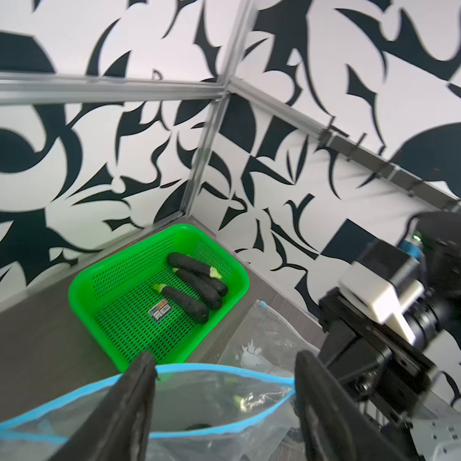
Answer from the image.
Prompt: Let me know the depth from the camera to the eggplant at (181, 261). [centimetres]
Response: Estimated at 68.7 centimetres.

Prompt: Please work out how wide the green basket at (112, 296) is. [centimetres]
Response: 25.2 centimetres

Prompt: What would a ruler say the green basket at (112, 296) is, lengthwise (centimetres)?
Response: close to 36.4 centimetres

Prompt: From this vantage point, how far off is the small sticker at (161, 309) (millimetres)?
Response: Its depth is about 615 millimetres.

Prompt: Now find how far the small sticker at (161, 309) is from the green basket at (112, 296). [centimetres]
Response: approx 11.5 centimetres

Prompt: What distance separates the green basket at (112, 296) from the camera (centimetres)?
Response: The camera is 58.7 centimetres from the green basket at (112, 296).

